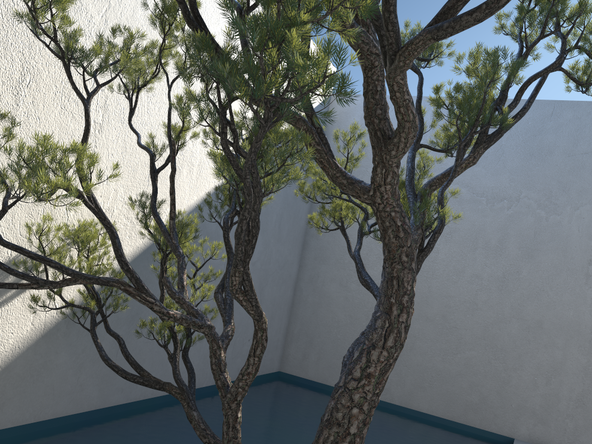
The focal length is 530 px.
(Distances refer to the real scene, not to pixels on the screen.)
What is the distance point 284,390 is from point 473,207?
225 centimetres

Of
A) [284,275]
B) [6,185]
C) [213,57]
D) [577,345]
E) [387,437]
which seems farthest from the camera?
[284,275]

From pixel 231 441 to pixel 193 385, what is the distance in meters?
0.49

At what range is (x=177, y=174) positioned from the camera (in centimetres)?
338

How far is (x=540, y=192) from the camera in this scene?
4.33m

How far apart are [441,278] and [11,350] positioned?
3.33 meters

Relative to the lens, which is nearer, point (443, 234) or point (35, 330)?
point (35, 330)

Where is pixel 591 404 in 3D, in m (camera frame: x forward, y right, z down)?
(3.92, 2.24, 1.38)

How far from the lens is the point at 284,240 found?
4.79 m

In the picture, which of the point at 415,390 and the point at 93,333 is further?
the point at 415,390

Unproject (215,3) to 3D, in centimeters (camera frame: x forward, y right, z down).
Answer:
(352, -52, -140)

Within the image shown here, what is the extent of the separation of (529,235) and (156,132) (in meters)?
3.02

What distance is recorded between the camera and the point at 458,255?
4520 millimetres

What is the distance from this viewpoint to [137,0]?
115 inches

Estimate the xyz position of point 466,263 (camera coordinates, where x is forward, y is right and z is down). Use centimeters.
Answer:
(448, 145, 35)

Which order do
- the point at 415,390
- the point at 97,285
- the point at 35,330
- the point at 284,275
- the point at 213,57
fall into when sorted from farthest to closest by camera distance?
the point at 284,275, the point at 415,390, the point at 97,285, the point at 35,330, the point at 213,57

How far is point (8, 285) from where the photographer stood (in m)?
1.70

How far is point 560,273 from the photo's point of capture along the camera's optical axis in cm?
417

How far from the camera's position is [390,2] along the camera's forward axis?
1173mm

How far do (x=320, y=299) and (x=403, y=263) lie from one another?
3.24 metres

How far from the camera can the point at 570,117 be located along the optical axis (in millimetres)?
4331

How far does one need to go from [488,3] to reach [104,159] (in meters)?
2.27

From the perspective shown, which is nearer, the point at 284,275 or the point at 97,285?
the point at 97,285
